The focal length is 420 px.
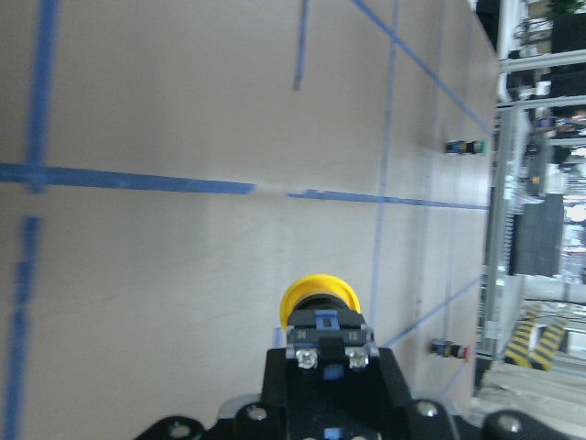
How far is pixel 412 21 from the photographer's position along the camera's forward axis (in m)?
0.715

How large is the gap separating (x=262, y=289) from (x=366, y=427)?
287 mm

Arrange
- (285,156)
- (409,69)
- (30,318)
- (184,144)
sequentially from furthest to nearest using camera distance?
(409,69) → (285,156) → (184,144) → (30,318)

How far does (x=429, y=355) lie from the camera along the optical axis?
94.5cm

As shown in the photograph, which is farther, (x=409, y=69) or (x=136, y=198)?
(x=409, y=69)

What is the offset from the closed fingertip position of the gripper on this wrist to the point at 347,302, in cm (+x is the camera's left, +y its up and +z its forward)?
(-1.2, 2.0, 3.7)

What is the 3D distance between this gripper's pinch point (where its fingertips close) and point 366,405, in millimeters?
32

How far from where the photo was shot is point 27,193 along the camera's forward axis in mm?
228

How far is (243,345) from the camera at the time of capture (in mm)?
392

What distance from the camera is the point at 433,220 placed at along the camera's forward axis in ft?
2.961

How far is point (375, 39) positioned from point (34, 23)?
47.2 cm

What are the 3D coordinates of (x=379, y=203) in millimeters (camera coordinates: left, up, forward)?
(-128, 27, 647)

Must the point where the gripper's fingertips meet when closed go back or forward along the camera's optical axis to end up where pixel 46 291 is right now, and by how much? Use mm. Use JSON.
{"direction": "forward", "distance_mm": 79}

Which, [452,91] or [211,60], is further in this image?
[452,91]

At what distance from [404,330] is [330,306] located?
0.652 meters

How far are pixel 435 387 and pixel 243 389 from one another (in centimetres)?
75.2

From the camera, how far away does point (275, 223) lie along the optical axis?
1.382ft

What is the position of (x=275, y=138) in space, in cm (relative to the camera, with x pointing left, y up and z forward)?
(2.0, 8.0, 41.2)

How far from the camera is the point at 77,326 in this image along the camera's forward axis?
10.11 inches

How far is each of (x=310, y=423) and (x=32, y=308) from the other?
7.24 inches

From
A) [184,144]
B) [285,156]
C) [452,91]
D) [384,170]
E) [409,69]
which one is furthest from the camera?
[452,91]

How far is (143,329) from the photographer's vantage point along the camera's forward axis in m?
0.298

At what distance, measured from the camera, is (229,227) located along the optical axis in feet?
1.198

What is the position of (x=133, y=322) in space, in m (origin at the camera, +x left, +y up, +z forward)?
(0.111, -0.069, 0.290)

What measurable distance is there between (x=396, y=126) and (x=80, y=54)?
1.725 ft

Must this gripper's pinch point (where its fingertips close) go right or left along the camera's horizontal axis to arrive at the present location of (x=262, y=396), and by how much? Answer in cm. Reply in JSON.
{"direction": "left", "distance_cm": 2.2}

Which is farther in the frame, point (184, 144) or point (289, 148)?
point (289, 148)
